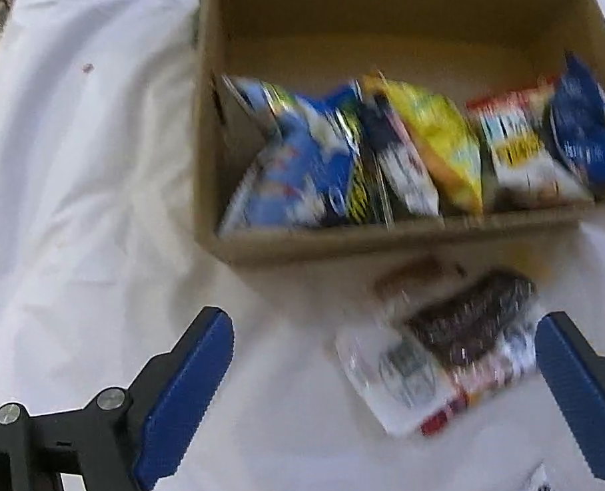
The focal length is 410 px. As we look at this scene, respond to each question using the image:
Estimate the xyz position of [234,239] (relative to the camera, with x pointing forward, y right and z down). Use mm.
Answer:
(173, -29, -2)

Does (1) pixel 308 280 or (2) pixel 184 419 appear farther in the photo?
(1) pixel 308 280

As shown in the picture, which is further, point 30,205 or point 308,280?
point 30,205

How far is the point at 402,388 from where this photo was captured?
8.37 inches

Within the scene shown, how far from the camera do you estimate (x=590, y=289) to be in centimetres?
24.4

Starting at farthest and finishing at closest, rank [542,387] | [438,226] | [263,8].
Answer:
[263,8]
[542,387]
[438,226]

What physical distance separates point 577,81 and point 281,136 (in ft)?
0.638

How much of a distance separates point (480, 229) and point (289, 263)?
11.6 centimetres

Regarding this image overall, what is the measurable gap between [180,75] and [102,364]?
0.782 feet

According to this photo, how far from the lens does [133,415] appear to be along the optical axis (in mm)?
74

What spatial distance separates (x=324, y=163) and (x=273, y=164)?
0.087 feet

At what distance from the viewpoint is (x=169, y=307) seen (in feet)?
0.789

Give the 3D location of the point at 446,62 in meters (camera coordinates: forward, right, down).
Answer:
(0.299, 0.116, -0.151)

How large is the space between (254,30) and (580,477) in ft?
1.274

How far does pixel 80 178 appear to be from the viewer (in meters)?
0.283

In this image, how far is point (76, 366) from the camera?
22.3 centimetres

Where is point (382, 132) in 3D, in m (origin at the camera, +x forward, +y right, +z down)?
(0.218, 0.044, -0.063)

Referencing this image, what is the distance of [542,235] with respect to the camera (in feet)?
0.863

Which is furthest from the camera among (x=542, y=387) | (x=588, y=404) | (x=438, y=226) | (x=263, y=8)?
(x=263, y=8)

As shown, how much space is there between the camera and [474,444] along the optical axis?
0.671 ft

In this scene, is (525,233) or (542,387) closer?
(542,387)

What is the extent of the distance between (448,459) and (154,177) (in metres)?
0.267

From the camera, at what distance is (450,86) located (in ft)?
0.969
